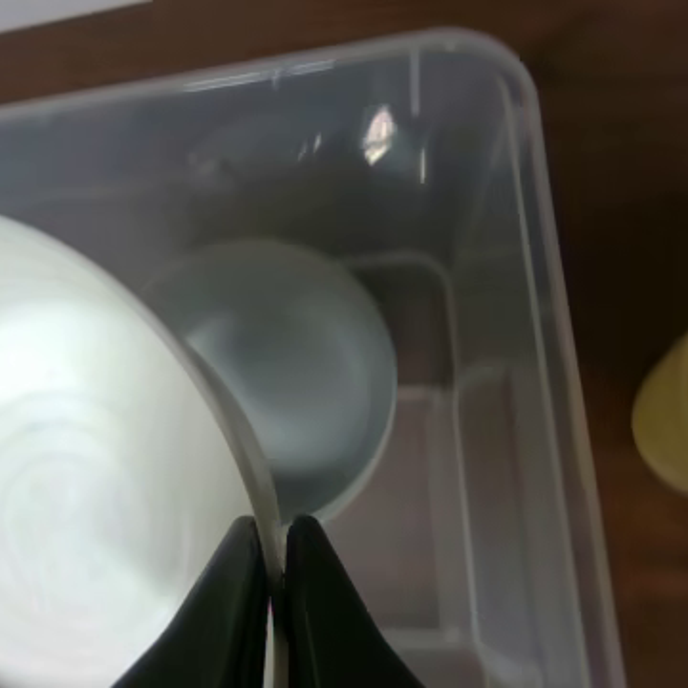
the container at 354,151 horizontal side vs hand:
right
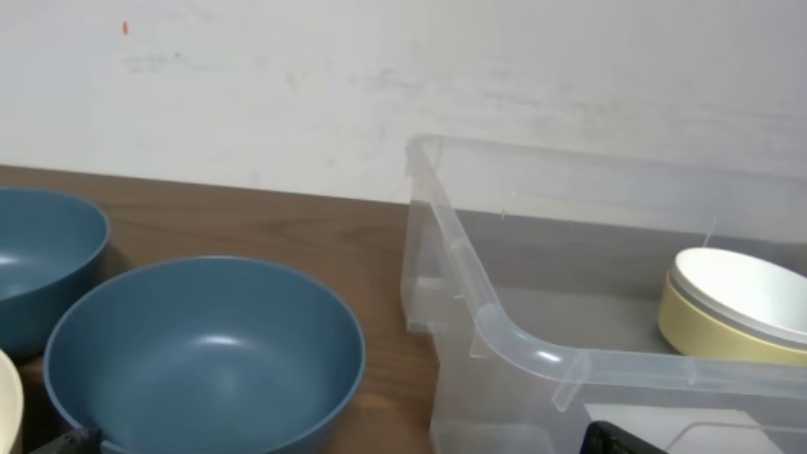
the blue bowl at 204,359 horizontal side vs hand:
left
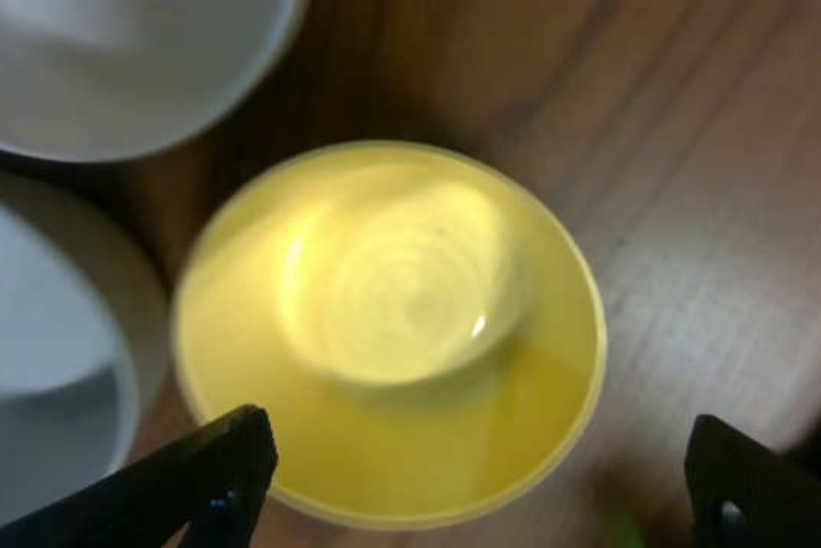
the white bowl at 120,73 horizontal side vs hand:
left
